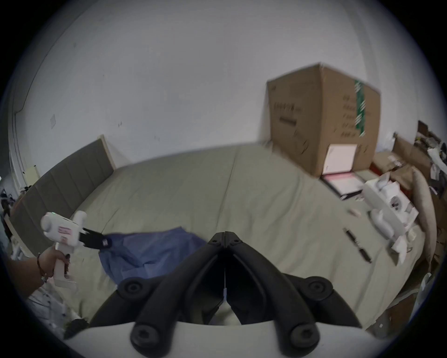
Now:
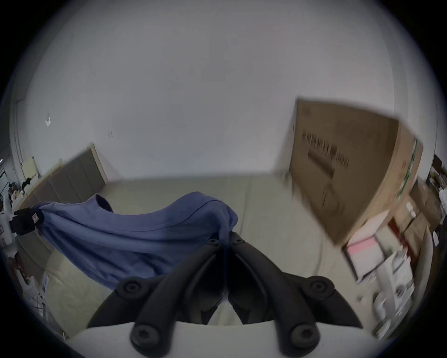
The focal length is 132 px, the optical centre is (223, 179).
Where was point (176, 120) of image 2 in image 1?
[176, 108]
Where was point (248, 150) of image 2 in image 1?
[234, 126]
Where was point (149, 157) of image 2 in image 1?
[154, 141]
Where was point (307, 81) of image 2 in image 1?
[274, 67]
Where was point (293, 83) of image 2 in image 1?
[262, 70]
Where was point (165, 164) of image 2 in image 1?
[168, 145]
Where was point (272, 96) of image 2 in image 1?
[247, 82]
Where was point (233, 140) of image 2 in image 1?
[221, 118]
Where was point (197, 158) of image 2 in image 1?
[194, 137]
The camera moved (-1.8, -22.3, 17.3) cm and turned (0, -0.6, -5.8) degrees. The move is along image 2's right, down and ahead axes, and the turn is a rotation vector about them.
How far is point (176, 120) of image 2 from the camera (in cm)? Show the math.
Match in image 1: (176, 108)
Lens distortion: too large to triangulate
Depth by eye ≈ 68.4 cm
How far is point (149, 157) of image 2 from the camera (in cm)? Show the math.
Match in image 1: (154, 141)
Lens distortion: too large to triangulate
Depth by eye ≈ 82.5 cm
